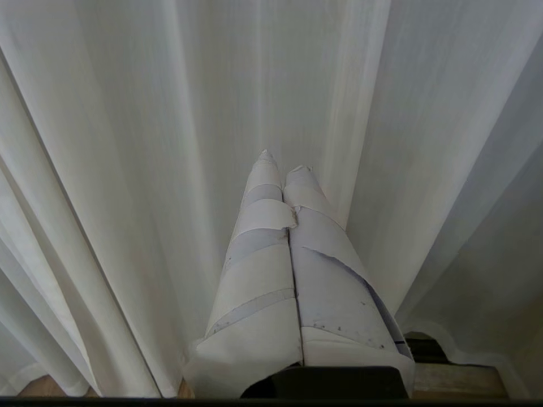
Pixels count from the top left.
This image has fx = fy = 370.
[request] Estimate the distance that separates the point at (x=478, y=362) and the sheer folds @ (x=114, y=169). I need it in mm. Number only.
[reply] 1039
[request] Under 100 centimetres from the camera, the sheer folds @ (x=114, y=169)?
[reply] yes
